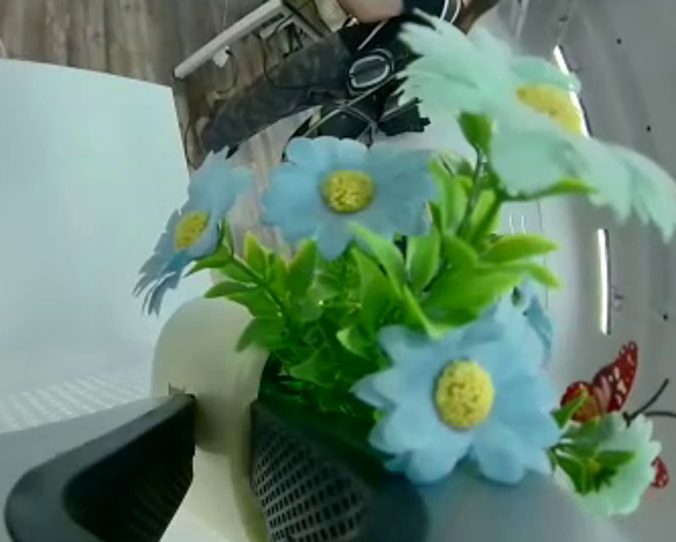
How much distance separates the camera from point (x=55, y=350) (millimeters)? 254
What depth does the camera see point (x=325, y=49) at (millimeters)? 1024
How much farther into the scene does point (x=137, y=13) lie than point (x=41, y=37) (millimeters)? 434
